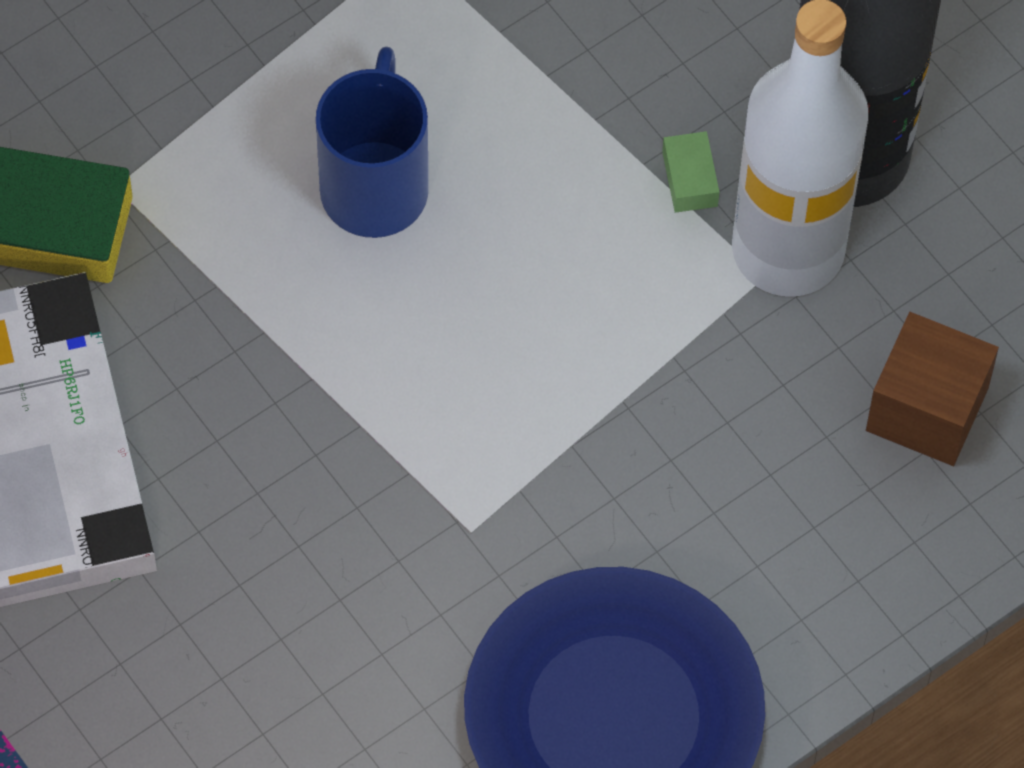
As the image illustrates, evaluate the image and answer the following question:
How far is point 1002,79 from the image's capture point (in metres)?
3.116

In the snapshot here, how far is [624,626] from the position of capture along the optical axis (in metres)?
2.935

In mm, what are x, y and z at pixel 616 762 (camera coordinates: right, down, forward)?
(66, 239, 2898)

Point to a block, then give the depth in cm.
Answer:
(931, 388), 294.7 cm

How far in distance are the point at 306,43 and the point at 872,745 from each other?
80.4cm

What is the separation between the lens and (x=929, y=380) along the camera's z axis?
294.9 centimetres

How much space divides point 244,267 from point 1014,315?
0.512 m

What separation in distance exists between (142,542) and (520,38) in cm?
45.9

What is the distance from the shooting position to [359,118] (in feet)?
10.002

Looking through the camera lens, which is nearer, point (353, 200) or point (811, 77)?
point (811, 77)

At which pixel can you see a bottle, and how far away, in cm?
(800, 162), 287.2 cm

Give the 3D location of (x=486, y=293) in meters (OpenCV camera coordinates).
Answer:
(-0.017, -0.060, 3.039)

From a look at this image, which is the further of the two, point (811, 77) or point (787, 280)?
point (787, 280)

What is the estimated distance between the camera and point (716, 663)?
9.575ft

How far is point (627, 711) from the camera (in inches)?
114.66

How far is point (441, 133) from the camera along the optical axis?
3.090 meters

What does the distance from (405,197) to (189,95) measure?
0.186 metres

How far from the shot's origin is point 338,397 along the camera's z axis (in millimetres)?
3006
